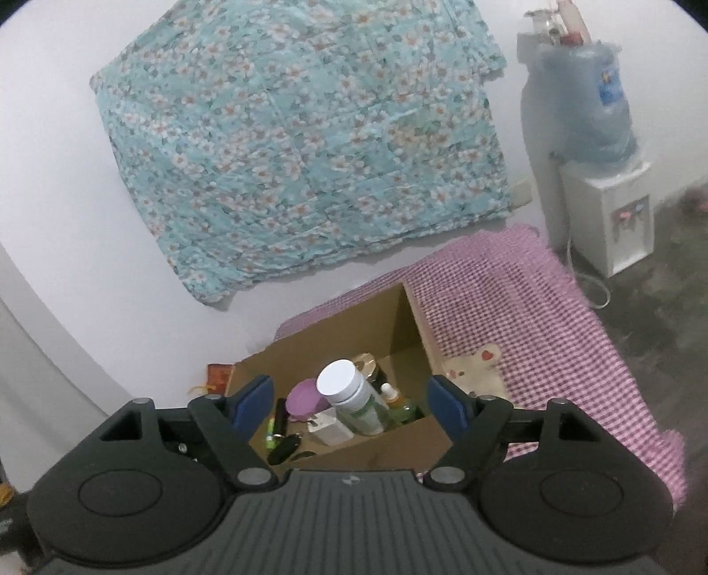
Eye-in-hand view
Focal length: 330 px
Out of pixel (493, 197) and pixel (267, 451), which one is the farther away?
Probably pixel (493, 197).
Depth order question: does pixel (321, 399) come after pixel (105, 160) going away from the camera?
No
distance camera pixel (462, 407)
About 9.3 centimeters from the camera.
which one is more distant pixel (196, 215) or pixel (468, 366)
I'd go with pixel (196, 215).
